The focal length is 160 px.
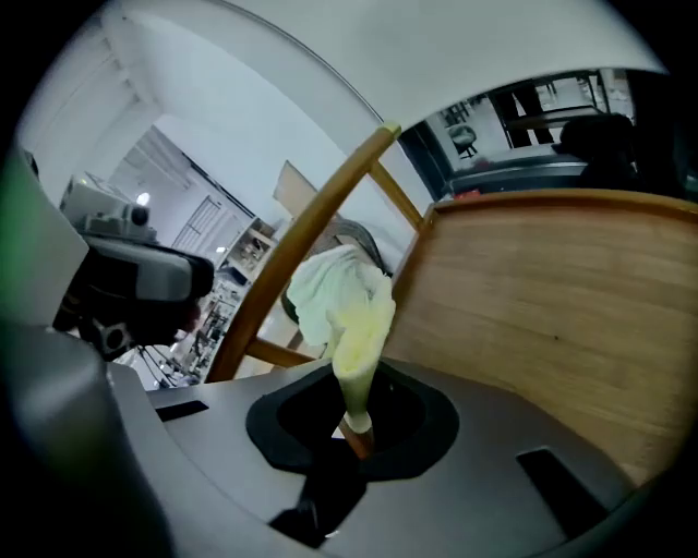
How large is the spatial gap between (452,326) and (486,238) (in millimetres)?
101

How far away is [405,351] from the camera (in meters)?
0.149

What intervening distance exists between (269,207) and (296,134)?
1.179 m

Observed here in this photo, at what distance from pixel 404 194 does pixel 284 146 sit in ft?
2.169

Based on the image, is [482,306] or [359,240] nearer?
[482,306]

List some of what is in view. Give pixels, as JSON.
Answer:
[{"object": "yellow cloth", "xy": [343, 305]}]

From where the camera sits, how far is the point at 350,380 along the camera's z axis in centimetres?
8.0

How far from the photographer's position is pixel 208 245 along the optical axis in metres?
4.442

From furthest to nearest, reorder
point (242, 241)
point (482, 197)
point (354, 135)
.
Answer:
point (242, 241)
point (354, 135)
point (482, 197)

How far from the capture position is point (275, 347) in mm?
138

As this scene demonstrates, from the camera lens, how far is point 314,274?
0.682 m

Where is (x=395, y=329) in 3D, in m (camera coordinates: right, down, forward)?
(0.043, 0.055, 0.170)

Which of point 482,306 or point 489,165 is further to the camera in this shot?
point 489,165

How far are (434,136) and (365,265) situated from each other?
27.70 inches

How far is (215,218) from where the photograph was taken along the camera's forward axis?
4375 mm

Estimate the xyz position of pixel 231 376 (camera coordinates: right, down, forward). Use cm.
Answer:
(-10.4, 8.3, 10.8)

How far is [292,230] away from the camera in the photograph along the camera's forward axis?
5.32 inches

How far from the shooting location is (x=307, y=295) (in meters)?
0.658
